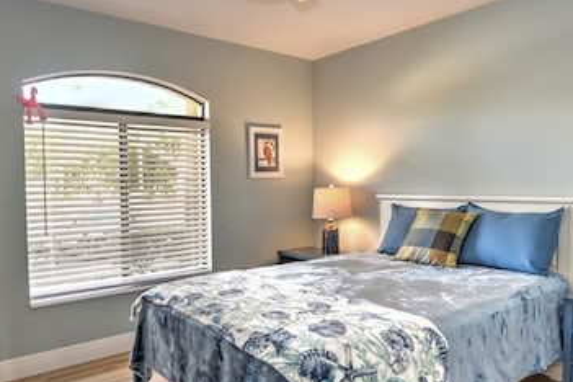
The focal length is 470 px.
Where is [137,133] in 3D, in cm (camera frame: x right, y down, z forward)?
(-114, -45, 377)

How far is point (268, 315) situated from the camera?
1928mm

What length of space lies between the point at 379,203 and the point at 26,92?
281cm

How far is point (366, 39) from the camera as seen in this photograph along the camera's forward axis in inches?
163

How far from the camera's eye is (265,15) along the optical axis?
3.55m

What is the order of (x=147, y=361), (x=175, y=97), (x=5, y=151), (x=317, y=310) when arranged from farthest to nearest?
(x=175, y=97) > (x=5, y=151) > (x=147, y=361) > (x=317, y=310)

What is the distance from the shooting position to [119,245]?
3.69 metres

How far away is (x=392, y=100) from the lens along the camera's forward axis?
4.00 m

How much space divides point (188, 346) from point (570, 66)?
9.13ft

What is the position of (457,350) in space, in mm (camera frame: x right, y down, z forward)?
(729, 674, 1902)

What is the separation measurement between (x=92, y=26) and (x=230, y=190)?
164 centimetres

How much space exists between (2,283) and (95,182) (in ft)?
2.90

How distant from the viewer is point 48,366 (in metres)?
3.33

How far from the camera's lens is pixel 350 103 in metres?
4.40

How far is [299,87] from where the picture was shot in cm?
469

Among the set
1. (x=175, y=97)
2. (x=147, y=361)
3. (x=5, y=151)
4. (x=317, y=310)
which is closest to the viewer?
(x=317, y=310)

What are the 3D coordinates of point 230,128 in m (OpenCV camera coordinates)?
(-0.47, -0.55, 4.21)

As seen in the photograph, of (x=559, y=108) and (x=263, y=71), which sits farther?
(x=263, y=71)

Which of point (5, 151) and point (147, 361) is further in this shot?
point (5, 151)

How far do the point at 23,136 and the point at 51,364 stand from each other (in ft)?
5.15

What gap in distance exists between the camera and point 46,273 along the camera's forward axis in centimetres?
338

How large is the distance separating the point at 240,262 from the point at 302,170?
3.69 feet
